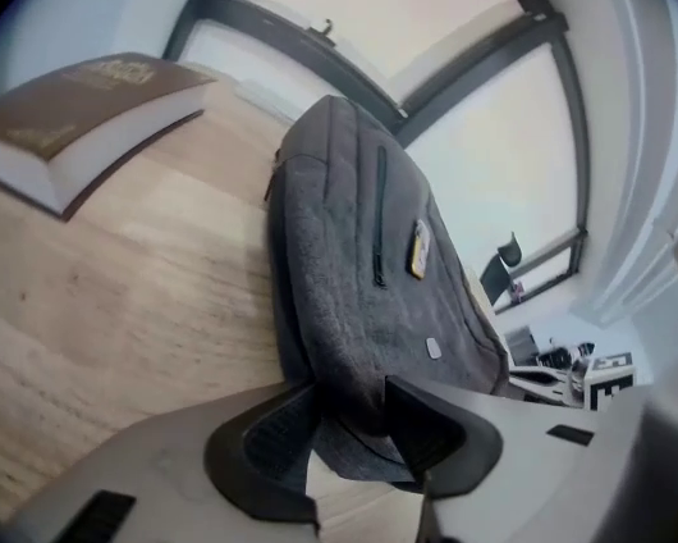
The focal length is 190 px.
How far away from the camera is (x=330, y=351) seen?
9.6 centimetres

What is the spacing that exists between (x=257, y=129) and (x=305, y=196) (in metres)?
0.224

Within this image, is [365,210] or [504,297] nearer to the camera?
[365,210]

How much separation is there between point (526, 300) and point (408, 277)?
2720 millimetres

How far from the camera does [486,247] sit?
1.108 meters

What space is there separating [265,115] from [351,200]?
29.9 cm

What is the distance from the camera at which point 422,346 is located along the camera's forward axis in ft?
0.473

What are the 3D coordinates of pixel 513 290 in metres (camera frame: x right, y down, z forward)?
(1.813, 0.168, 1.570)

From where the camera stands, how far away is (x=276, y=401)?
6.2cm

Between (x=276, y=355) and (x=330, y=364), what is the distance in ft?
0.138

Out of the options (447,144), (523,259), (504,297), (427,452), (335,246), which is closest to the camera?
(427,452)

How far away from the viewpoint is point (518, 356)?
177.7 cm

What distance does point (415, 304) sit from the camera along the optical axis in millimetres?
157

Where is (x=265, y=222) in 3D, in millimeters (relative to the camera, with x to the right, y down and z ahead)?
(-67, -45, 169)

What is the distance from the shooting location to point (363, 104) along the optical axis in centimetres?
56.6

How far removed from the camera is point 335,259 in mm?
125

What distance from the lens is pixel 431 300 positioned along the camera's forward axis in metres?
0.178

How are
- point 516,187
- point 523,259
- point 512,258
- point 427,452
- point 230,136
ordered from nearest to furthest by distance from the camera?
point 427,452 < point 230,136 < point 516,187 < point 512,258 < point 523,259

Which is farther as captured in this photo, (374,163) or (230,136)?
(230,136)

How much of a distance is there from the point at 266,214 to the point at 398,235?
0.125m

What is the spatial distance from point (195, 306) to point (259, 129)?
0.280 m

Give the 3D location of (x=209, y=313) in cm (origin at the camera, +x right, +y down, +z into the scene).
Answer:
(-7.8, 2.4, 10.2)

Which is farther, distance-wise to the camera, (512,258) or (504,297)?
(504,297)
